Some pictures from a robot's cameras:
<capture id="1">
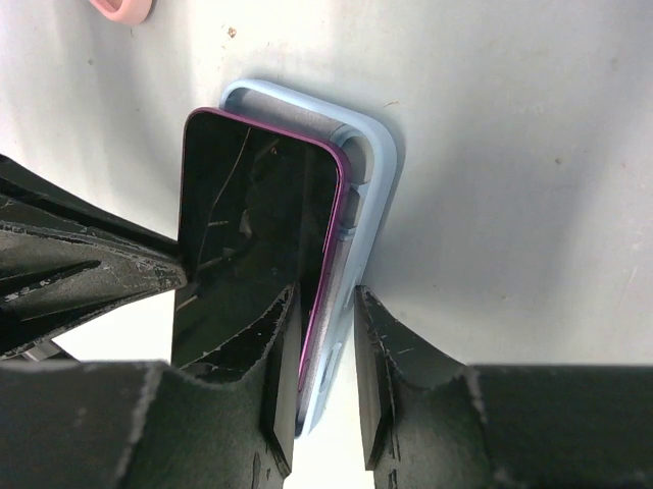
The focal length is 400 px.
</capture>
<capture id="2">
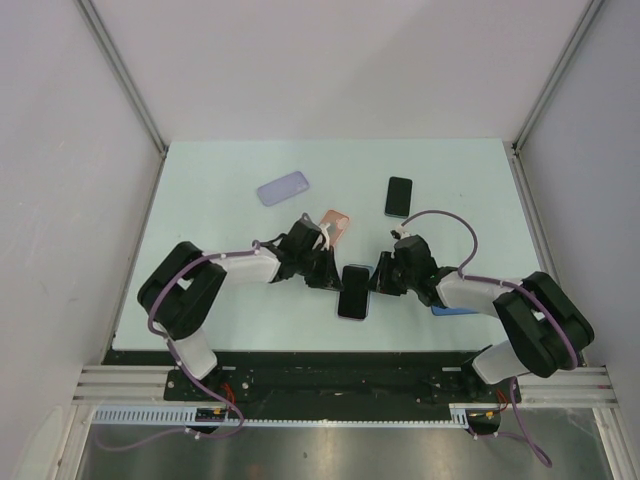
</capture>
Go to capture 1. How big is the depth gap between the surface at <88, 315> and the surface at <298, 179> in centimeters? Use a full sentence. The depth gap between the surface at <298, 179> and the farther surface at <88, 315> is 3 cm.
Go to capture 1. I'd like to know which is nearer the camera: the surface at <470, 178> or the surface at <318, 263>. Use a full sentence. Comparing the surface at <470, 178> with the surface at <318, 263>, the nearer to the camera is the surface at <470, 178>.
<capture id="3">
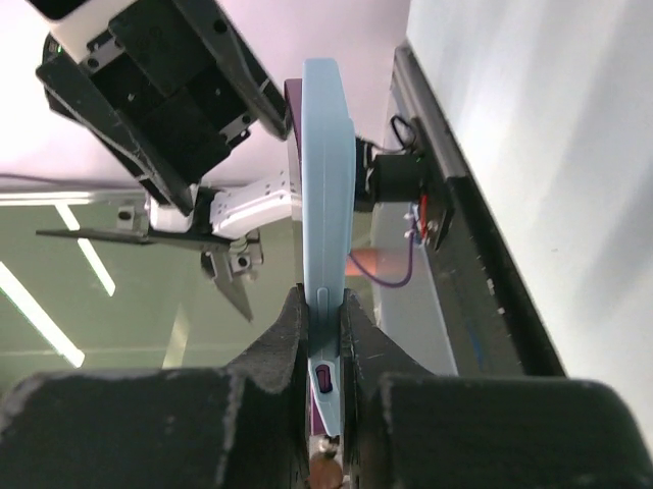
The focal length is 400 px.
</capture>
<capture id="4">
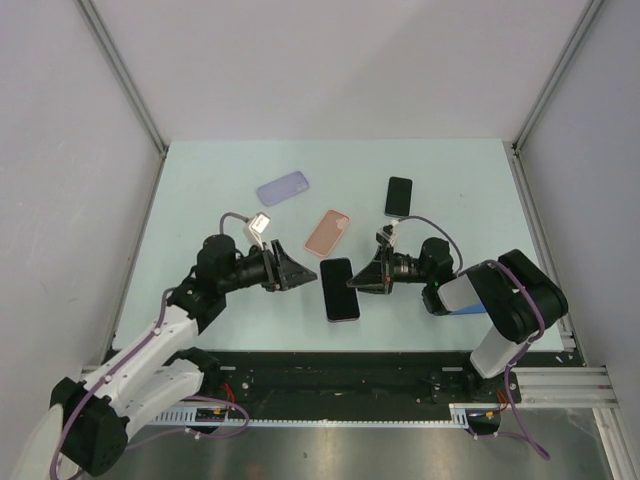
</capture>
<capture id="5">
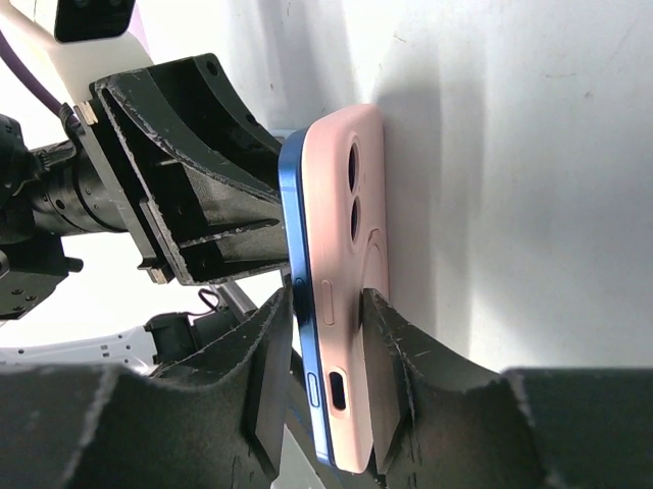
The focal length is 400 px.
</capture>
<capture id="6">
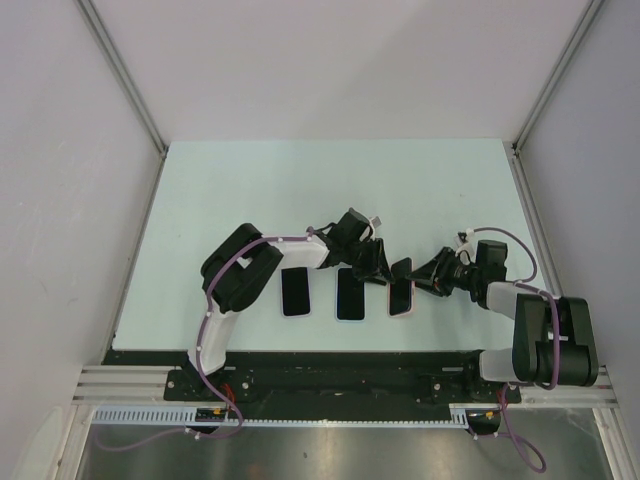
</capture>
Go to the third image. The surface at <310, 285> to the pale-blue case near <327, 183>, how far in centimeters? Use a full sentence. Measured point to point, the surface at <310, 285> and the pale-blue case near <327, 183> are 3 cm apart.
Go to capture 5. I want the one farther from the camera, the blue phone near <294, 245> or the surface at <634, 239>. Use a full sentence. Of the blue phone near <294, 245> and the surface at <634, 239>, the camera is farther from the blue phone near <294, 245>.
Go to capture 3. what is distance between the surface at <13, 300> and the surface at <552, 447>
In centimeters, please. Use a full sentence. The surface at <13, 300> and the surface at <552, 447> sit about 178 cm from each other.
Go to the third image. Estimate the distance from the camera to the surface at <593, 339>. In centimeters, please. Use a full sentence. The distance between the lens and the surface at <593, 339> is 21 cm.
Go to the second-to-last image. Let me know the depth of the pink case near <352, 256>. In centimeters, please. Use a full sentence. The pink case near <352, 256> lies at roughly 14 cm from the camera.
